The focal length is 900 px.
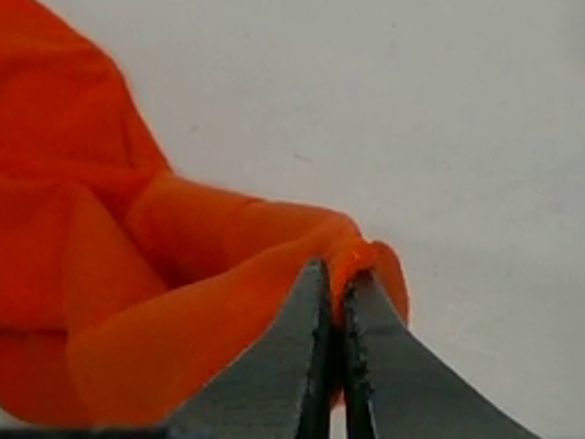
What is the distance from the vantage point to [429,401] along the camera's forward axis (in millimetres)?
88

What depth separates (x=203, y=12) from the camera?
1.730ft

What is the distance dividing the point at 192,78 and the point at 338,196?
10.8cm

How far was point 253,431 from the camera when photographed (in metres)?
0.081

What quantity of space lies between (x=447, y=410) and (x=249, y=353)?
0.027 metres

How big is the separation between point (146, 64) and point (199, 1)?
51mm

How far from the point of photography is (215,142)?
51.0cm

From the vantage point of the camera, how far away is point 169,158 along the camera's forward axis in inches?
19.92

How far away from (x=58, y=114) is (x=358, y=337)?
0.418 metres

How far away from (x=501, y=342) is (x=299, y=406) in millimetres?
427

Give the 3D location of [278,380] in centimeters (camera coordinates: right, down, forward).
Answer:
(-0.1, 1.7, 9.5)

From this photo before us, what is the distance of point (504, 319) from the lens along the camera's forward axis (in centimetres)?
50.0

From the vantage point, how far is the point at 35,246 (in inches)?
18.20

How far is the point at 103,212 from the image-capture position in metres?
0.460

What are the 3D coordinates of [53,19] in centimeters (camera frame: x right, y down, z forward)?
(-13.7, -11.5, 51.5)

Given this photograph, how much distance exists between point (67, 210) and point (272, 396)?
1.278 ft

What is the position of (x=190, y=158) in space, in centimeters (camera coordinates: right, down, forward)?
(-5.7, -3.5, 50.7)

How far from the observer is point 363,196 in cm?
50.9
